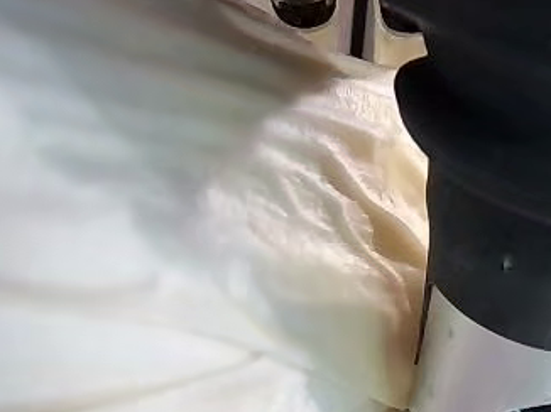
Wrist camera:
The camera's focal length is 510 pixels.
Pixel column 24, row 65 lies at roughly 10 cm from the camera.
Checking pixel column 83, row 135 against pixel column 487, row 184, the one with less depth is pixel column 487, row 184.
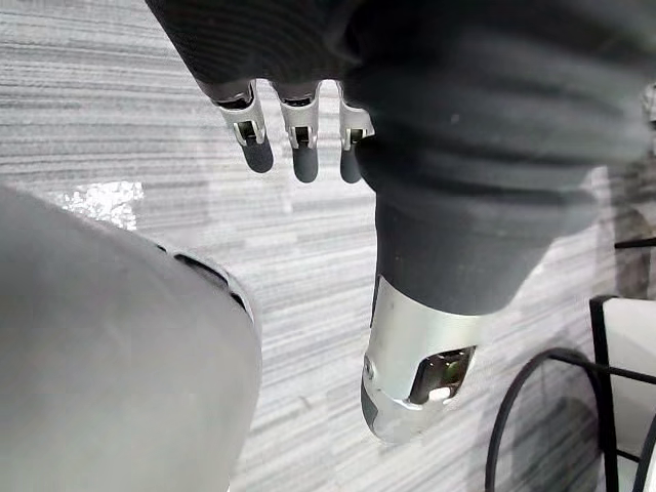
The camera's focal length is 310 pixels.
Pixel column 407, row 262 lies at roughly 8 cm from the camera.
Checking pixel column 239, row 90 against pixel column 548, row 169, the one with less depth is pixel column 548, row 169.
